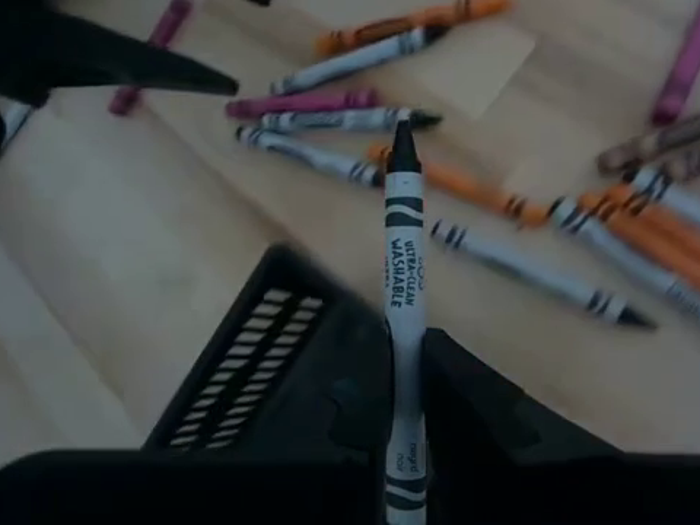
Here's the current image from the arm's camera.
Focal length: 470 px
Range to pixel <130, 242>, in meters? Looks like 0.275 meters.
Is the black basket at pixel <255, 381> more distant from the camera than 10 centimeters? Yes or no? Yes.
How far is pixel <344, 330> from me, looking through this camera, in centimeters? The depth is 21.8 centimeters.
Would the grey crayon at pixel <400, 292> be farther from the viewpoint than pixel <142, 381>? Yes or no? No.
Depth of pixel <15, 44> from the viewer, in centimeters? Depth: 14.3 centimeters.
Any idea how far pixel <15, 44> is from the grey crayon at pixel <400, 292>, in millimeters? Looks like 138 millimeters.
